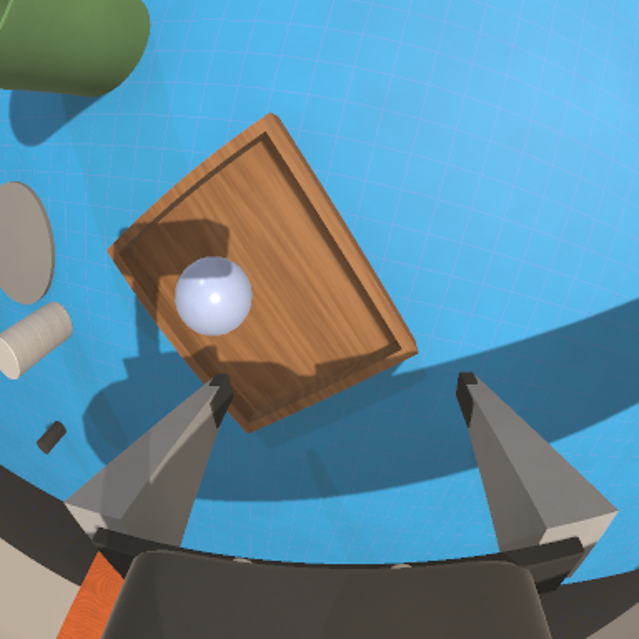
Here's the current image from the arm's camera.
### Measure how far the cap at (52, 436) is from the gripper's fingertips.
28.7 cm

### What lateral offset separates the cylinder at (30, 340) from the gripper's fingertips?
20.2 cm to the left

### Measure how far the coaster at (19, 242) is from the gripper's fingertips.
25.4 cm

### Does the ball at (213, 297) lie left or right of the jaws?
Left

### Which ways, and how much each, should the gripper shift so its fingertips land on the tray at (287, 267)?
3.1 cm to the left, then 4.0 cm up, then 5.1 cm forward

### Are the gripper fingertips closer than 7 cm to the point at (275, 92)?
No

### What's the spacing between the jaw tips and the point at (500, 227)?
11.5 cm

